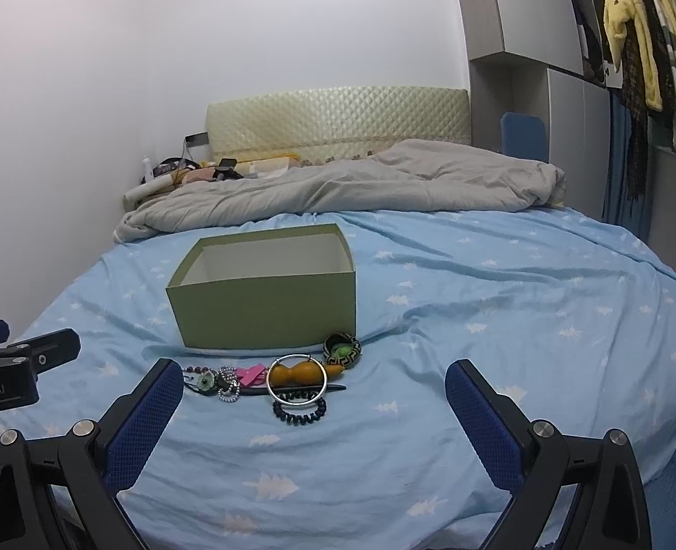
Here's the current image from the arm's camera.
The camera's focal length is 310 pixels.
closer one? the jewelry at (x=264, y=382) / the grey duvet at (x=341, y=191)
Tell me briefly.

The jewelry.

Report the depth value at the open green box at (x=264, y=313). (in cm) Tell me briefly.

38.2 centimetres, roughly.

I need to know if the bed at (x=493, y=287) is closer than 20 centimetres to the camera. (Y/N)

N

I want the one farther from the camera, the surface at (x=433, y=362) or the surface at (x=112, y=49). Tell me briefly.

Looks like the surface at (x=112, y=49).

Give me the depth of the surface at (x=425, y=267). (in cm) Tell me briefly.

Roughly 58.9 centimetres from the viewpoint.

What's the camera's distance to the surface at (x=79, y=271), in cm? Tell me briefly.

I'd say 109.7 centimetres.

